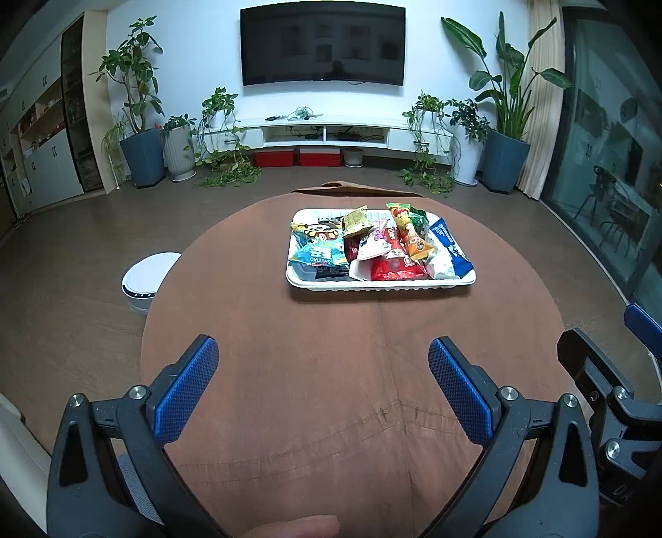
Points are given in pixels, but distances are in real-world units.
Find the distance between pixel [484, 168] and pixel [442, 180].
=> Estimated: 53 cm.
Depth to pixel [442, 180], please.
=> 179 cm.
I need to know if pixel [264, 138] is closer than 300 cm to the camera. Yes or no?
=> yes
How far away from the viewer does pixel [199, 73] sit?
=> Looks like 152 cm.
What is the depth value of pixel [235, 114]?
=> About 183 cm.
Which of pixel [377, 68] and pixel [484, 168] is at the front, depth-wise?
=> Pixel [377, 68] sits closer.
